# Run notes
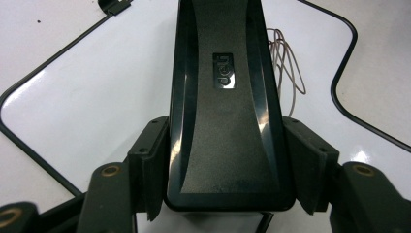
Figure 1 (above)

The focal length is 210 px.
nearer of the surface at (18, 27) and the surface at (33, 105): surface at (33, 105)
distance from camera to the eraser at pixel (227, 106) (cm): 8.4
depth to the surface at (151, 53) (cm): 14.3
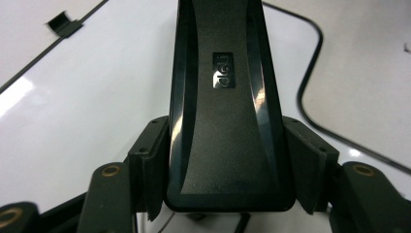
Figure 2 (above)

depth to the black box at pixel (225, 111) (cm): 8.3
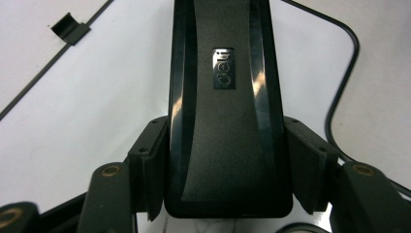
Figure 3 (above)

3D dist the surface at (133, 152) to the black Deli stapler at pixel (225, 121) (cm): 3.5
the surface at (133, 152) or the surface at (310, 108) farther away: surface at (310, 108)
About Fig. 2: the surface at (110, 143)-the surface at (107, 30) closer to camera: surface at (110, 143)
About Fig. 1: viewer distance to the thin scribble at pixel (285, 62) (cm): 14.4
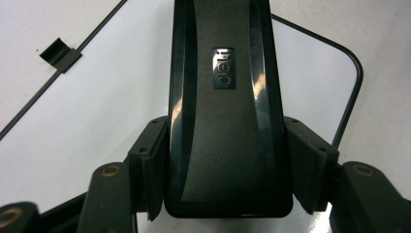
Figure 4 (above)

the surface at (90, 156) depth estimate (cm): 11.4
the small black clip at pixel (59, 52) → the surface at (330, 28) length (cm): 18.1
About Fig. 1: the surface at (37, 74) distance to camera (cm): 13.3
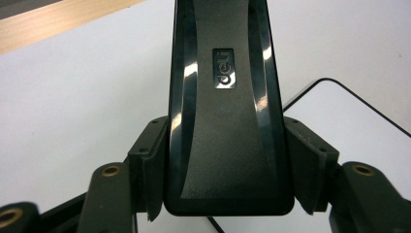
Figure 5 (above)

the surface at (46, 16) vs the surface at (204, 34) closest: surface at (204, 34)
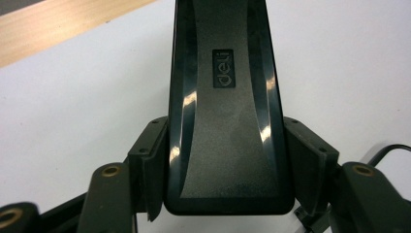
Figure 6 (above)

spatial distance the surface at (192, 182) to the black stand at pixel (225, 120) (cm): 2.6
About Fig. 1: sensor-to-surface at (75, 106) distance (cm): 12.4
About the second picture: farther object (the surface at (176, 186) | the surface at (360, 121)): surface at (360, 121)
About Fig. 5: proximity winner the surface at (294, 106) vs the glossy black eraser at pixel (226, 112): glossy black eraser at pixel (226, 112)
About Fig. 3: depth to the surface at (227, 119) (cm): 8.1
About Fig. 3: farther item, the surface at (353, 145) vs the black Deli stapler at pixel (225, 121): surface at (353, 145)
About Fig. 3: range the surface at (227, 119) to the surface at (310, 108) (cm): 6.5
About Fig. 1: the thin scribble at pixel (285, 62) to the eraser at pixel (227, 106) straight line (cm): 8.3
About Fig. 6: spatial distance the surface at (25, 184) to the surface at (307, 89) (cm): 22.7
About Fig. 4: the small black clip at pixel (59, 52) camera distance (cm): 13.5
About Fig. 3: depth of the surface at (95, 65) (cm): 13.1
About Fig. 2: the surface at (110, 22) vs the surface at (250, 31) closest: surface at (250, 31)
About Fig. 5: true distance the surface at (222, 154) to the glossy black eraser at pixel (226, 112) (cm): 1.6
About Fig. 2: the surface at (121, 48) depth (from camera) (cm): 14.5
